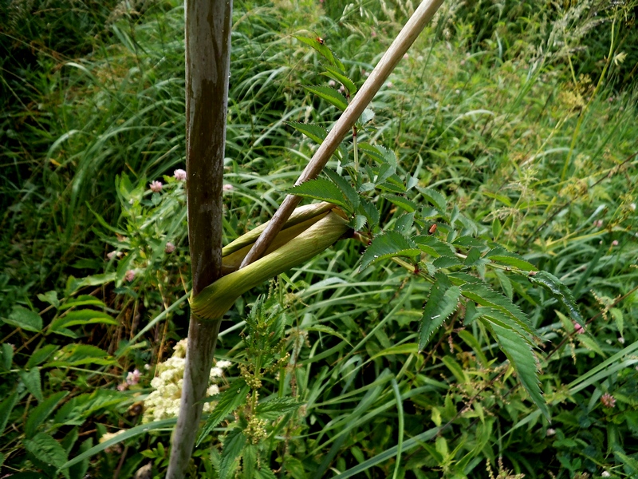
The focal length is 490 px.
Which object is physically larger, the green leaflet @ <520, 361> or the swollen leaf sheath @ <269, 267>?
The swollen leaf sheath
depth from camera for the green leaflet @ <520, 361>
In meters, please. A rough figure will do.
Around 0.23 metres
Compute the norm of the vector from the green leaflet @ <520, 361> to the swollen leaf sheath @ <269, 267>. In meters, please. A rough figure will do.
Around 0.13 metres
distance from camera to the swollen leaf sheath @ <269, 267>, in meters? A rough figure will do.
Around 0.25 metres
